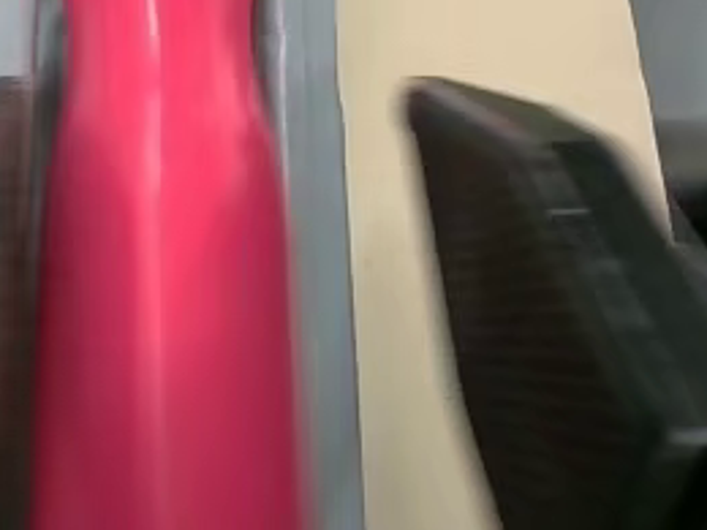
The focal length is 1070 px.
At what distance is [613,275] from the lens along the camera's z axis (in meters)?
0.07

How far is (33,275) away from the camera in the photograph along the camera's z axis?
103 millimetres

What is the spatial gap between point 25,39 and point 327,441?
0.05 metres

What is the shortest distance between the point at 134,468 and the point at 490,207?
1.43 inches

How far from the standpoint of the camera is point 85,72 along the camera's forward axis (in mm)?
105

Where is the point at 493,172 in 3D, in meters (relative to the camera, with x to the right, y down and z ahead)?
(0.011, -0.008, 0.088)

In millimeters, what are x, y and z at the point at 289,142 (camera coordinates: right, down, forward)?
(-7, -12, 107)

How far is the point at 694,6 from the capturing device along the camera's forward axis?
1.042ft

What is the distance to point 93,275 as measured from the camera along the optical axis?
0.10 meters

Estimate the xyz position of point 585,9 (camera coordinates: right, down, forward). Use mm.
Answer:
(32, -36, 155)

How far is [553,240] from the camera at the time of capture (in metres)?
0.08

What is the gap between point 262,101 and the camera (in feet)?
0.35

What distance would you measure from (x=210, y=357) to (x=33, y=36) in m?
0.04

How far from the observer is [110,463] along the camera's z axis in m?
0.09

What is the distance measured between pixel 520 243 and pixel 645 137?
3.12 inches

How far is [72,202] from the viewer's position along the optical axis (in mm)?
101
